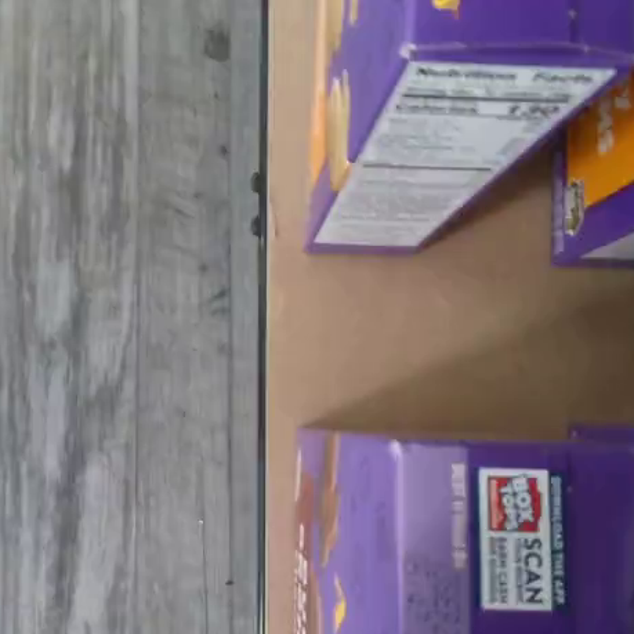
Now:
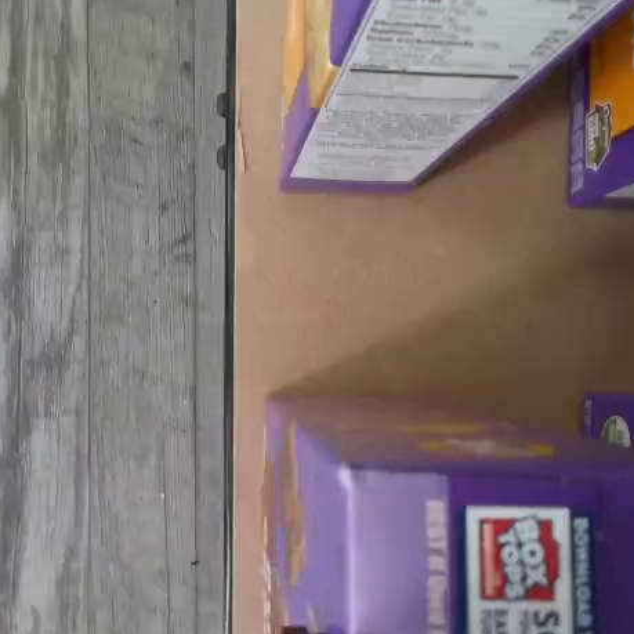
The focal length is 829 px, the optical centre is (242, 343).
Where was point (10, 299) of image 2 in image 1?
[69, 348]
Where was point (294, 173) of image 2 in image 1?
[318, 239]
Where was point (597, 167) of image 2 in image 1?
[574, 233]
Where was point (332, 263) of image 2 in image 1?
[350, 315]
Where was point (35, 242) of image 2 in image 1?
[92, 299]
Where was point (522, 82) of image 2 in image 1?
[496, 172]
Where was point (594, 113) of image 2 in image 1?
[570, 188]
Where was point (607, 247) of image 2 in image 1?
[586, 302]
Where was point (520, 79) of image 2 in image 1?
[492, 170]
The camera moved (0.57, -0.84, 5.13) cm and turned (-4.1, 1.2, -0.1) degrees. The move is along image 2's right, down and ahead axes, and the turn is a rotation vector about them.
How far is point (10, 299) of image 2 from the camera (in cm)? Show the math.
Same point in image 1: (69, 348)
Lens distortion: small
With the camera's turn undone = (69, 348) rotated by (4.1, -1.2, 0.1) degrees = (50, 288)
Shift in x = 50 - 10 = 40 px
Pixels from centre = 50 - 242 = -192 px
Depth = (focal length * move right - pixels from centre * move ahead) / shift = (829 * 0.57 - (-192) * 5.13) / 40 = (472.53 - (-984.96)) / 40 = 1457.49 / 40 = 36.4 cm
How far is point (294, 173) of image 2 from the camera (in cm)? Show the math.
Same point in image 1: (318, 239)
Lens distortion: small
With the camera's turn undone = (318, 239) rotated by (4.1, -1.2, 0.1) degrees = (302, 178)
Shift in x = 302 - 294 = 8 px, too small to triangulate
Estimated depth ~ 27.5 cm
